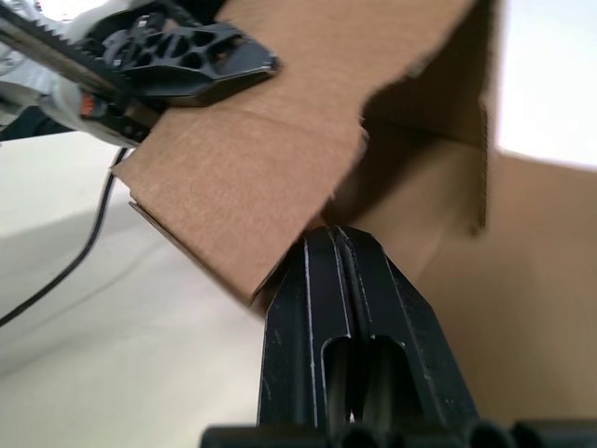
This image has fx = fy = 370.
How far away from the viewer does point (178, 138) sit? 11.6 centimeters
Depth to point (17, 69), please. 15.8 centimeters
Let me know the depth of point (457, 371). 5.9 centimeters
Identify whichever of point (183, 77) and point (349, 259) lies farther from the camera. point (183, 77)
Give me the range from the camera to point (201, 35). 11.4 centimeters
What depth would a depth sensor at the camera report for point (170, 154)? 11.5 centimeters
